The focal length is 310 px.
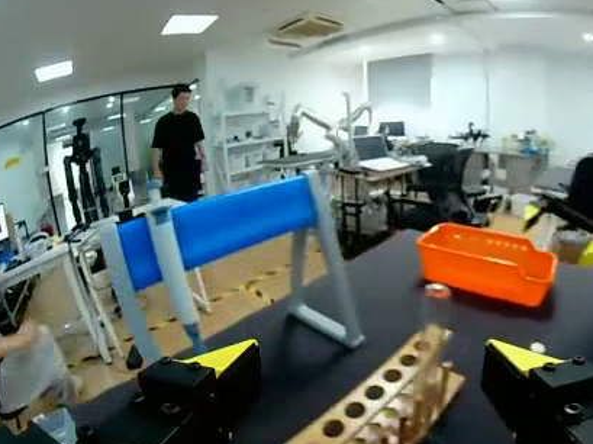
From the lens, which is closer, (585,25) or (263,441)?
(263,441)

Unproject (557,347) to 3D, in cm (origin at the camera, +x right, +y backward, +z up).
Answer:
(40.2, -32.9, -20.5)

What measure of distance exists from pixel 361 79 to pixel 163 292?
5815 mm

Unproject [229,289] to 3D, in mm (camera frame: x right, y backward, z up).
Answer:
(-528, -2310, -506)

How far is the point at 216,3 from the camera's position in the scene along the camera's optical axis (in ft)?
8.750

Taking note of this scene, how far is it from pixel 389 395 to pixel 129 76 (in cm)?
604.5

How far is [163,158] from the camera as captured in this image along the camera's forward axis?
2904mm

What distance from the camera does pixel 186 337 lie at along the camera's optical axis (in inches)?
69.57

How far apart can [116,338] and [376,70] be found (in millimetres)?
6341

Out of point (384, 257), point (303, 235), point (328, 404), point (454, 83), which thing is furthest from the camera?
point (454, 83)

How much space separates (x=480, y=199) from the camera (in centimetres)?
188.6

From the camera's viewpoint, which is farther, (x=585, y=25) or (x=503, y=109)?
(x=503, y=109)

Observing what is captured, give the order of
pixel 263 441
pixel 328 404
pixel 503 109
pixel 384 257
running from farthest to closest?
pixel 503 109
pixel 384 257
pixel 328 404
pixel 263 441

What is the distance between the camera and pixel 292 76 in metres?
5.167

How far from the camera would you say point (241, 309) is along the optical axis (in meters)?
2.016

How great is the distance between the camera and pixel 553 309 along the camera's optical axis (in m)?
0.415

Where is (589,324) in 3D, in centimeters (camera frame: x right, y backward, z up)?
(51.3, -34.3, -18.8)

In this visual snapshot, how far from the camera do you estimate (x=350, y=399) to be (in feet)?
0.864

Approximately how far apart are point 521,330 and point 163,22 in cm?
406.8

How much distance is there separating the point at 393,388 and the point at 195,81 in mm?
5577

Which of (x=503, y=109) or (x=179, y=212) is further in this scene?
(x=503, y=109)

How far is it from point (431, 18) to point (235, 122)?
324.9cm

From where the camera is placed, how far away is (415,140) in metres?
5.361
